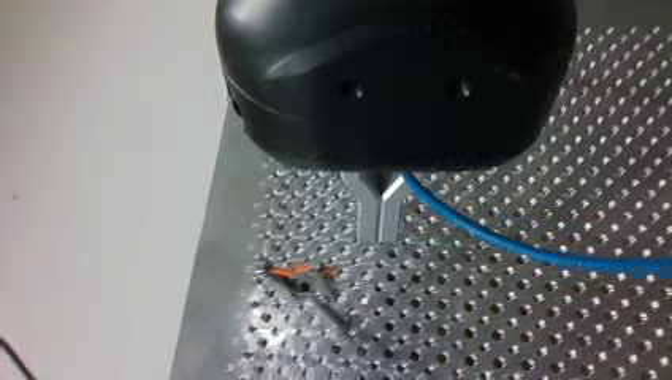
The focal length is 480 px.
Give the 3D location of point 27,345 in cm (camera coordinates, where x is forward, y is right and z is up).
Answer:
(41.5, -26.8, -12.5)

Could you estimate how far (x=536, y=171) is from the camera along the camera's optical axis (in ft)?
1.331

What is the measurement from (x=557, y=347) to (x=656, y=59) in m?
0.278

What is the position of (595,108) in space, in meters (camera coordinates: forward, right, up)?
(0.422, 0.222, 0.080)

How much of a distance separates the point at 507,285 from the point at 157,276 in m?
0.294

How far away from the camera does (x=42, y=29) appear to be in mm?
578

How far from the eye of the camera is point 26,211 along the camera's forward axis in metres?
0.473

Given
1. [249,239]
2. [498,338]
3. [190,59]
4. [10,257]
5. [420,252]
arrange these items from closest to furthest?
[498,338] → [420,252] → [249,239] → [10,257] → [190,59]

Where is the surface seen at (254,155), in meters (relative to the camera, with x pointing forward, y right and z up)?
(0.454, -0.081, 0.042)

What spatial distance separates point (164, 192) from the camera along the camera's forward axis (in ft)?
1.517

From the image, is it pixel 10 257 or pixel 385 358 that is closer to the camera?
pixel 385 358

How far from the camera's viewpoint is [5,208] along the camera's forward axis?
477 millimetres

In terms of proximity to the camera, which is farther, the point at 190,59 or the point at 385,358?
the point at 190,59

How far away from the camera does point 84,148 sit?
499 millimetres

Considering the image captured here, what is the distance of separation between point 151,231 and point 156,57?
21.4 cm

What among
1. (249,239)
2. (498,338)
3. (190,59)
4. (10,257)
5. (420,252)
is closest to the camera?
(498,338)

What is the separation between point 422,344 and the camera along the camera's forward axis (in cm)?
36.4

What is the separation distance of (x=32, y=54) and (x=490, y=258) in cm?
55.4

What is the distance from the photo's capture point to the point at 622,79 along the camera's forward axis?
42.9cm

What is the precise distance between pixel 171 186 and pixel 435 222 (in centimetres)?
25.1

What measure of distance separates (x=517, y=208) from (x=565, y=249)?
0.048 m

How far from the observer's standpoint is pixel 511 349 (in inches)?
13.94

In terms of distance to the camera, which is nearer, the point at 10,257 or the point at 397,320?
the point at 397,320
